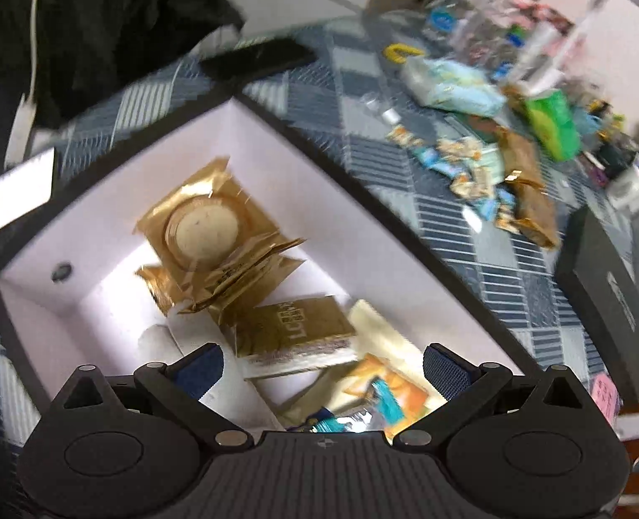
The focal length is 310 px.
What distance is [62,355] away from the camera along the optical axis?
153 millimetres

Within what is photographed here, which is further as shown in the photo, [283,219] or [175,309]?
[283,219]

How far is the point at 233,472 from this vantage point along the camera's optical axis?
0.04 m

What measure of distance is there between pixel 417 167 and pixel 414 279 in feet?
0.69

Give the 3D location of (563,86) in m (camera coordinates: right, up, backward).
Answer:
(0.671, 0.491, -0.565)

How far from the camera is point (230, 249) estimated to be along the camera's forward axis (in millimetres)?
175

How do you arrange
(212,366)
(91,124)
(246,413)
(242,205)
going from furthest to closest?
(91,124), (242,205), (246,413), (212,366)

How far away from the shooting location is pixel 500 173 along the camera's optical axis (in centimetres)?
37.1

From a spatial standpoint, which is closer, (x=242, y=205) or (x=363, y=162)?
(x=242, y=205)

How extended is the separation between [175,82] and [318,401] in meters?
0.38

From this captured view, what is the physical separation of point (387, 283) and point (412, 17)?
0.76 metres

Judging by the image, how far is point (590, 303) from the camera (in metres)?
0.30

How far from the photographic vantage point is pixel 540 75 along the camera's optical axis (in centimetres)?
50.9

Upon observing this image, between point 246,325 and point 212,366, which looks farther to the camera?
point 246,325

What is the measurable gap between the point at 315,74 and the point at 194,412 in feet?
1.38

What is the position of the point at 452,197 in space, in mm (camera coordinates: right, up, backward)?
(153, 73, -336)

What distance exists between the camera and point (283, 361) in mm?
173

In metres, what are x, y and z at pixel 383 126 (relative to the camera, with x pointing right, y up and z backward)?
(0.078, 0.163, -0.354)

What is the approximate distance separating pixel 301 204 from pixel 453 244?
0.611 ft

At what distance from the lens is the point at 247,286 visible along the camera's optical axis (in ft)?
0.68

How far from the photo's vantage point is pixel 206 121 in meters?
0.18

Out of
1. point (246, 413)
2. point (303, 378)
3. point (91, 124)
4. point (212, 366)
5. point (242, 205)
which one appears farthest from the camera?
point (91, 124)

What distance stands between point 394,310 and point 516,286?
20.5 cm
